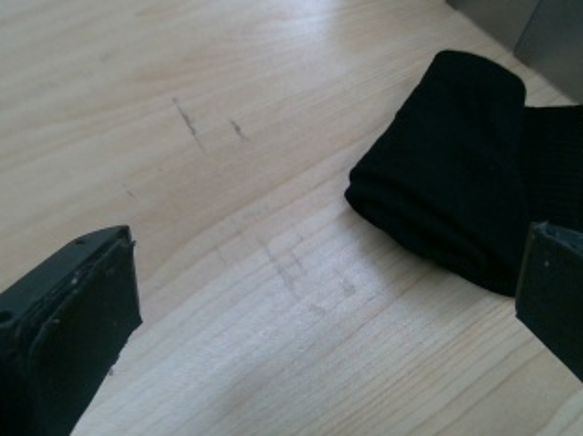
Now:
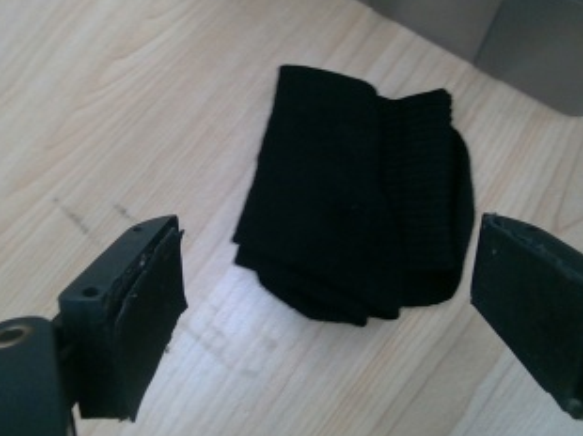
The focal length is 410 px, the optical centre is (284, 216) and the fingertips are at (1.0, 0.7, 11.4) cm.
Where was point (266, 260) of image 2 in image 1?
[390, 188]
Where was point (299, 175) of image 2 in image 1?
[441, 130]
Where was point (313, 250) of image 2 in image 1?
[444, 190]
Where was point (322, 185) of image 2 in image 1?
[462, 144]
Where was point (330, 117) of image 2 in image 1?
[481, 94]
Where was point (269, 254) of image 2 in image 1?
[398, 181]
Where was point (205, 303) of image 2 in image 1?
[292, 230]
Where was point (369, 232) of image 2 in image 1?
[503, 192]
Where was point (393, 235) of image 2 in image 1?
[525, 203]
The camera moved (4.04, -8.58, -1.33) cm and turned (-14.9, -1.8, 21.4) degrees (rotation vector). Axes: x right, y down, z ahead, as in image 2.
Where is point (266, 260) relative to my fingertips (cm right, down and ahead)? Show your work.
Match in image 1: (390, 188)
Lens distortion: small
With the camera's turn undone = (390, 188) rotated by (14.9, 1.8, -21.4) degrees = (372, 35)
Shift in y = 35 - 260 = -225 px
Pixels from centre = 35 - 216 = -181 px
Depth = (focal length · move down - pixels from centre · move ahead) / shift = (410 · (-8.58) - (-181) · (-1.33)) / (-225) = (-3517.8 - 240.73) / (-225) = -3758.53 / (-225) = 16.7 cm
Right of the camera = (x - centre x) · depth / focal length = (266 - 284) · 16.7 / 410 = -0.7 cm
Down from the camera = (y - centre y) · depth / focal length = (260 - 216) · 16.7 / 410 = 1.8 cm
Offset = (right, down, depth) - fingertips = (-0.7, 1.8, 16.7) - (1.0, 0.7, 11.4) = (-1.7, 1.1, 5.3) cm
Would the fingertips close on that exact spot? no
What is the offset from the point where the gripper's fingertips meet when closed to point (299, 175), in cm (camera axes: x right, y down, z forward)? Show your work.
Match in image 1: (441, 130)
Lens distortion: small
With the camera's turn undone = (441, 130) rotated by (14.9, 1.8, -21.4) degrees = (406, -54)
Shift in y = -54 - 175 = -229 px
Pixels from centre = -54 - 216 = -270 px
Depth = (focal length · move down - pixels from centre · move ahead) / shift = (410 · (-8.58) - (-270) · (-1.33)) / (-229) = (-3517.8 - 359.1) / (-229) = -3876.9 / (-229) = 16.9 cm
Right of the camera = (x - centre x) · depth / focal length = (299 - 284) · 16.9 / 410 = 0.6 cm
Down from the camera = (y - centre y) · depth / focal length = (175 - 216) · 16.9 / 410 = -1.7 cm
Offset = (right, down, depth) - fingertips = (0.6, -1.7, 16.9) - (1.0, 0.7, 11.4) = (-0.4, -2.4, 5.5) cm
Would the fingertips close on that exact spot? no
